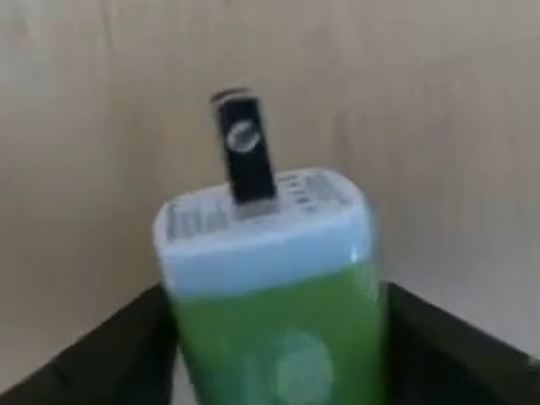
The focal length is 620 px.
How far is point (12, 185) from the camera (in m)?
0.094
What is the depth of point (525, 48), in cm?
9.8
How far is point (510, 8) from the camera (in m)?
0.096
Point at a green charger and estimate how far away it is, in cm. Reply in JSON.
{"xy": [259, 238], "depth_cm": 7.4}
